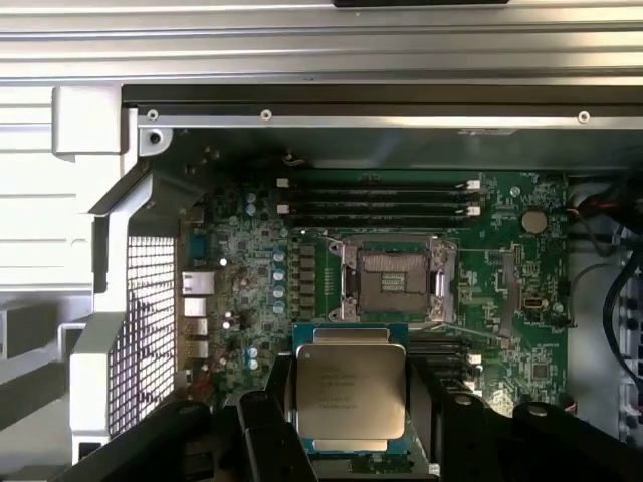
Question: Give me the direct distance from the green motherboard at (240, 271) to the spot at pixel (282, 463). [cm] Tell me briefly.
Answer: approx 25.8 cm

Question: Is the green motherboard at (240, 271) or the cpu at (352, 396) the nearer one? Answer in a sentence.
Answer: That would be the cpu.

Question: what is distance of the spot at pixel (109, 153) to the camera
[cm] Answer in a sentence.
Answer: That's 17.3 cm.

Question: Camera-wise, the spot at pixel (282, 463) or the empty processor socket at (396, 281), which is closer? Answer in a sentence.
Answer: The nearer one is the spot at pixel (282, 463).

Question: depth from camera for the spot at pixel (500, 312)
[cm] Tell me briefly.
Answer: Depth: 32.2 cm.

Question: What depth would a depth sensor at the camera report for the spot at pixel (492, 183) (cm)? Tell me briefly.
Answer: 32.2 cm, roughly.

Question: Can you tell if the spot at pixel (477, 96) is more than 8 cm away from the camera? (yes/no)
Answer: Yes.

